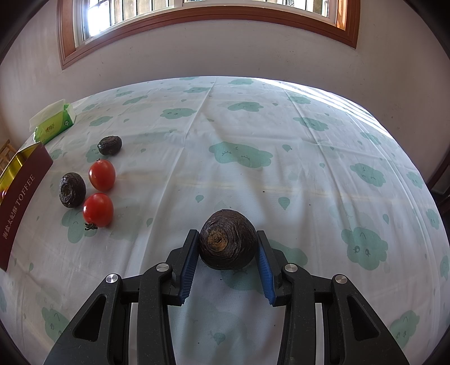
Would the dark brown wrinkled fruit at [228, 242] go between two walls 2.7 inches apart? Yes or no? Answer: yes
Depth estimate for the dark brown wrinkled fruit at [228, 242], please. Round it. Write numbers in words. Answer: four inches
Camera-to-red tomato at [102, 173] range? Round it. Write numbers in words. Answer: six inches
